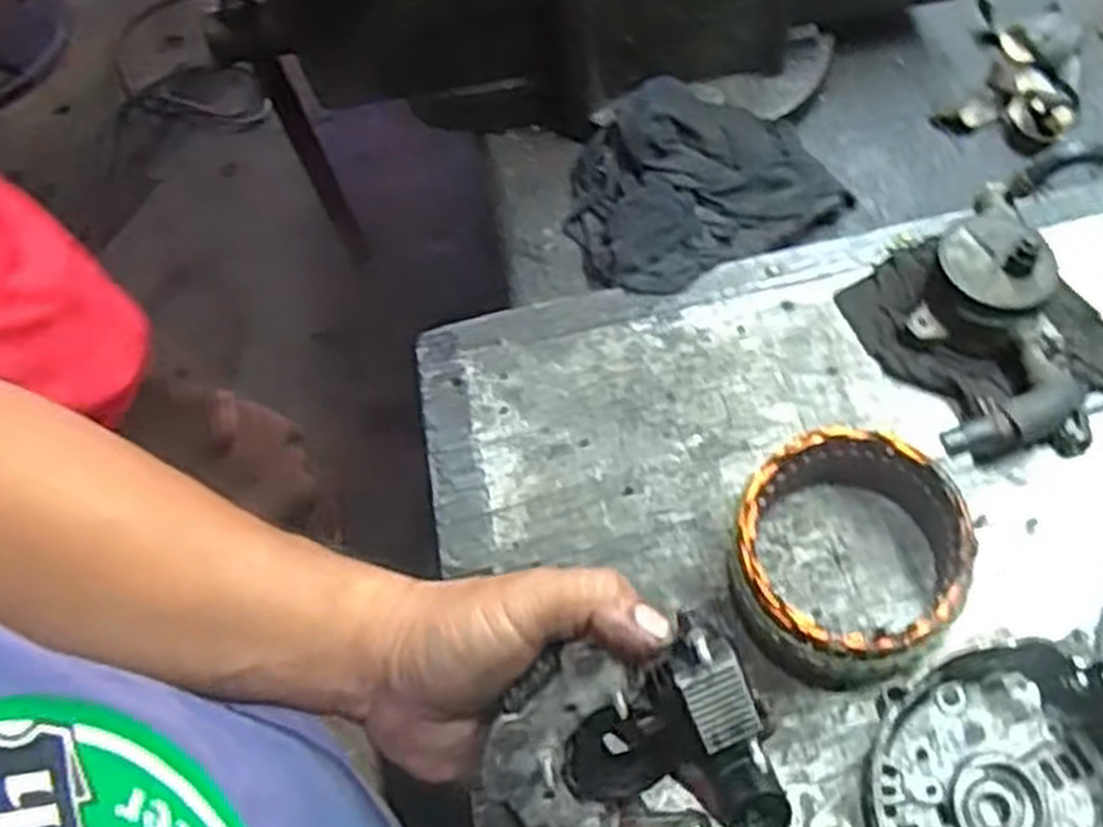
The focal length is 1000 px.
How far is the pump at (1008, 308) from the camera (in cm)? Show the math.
Edge pixels: (993, 188), (1060, 446)
Physical size ≈ 17.5 cm
Apparent size = √((1060 − 993)² + (446 − 188)²) = 267 px
Distance from the camera = focal length × physical size ÷ apparent size = 1000 × 17.5 ÷ 267 = 65.5 cm
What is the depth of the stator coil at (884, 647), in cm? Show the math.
Edge pixels: (845, 428), (845, 690)
Physical size ≈ 15.1 cm
Apparent size = 690 − 428 = 262 px
Distance from the camera = focal length × physical size ÷ apparent size = 1000 × 15.1 ÷ 262 = 57.6 cm
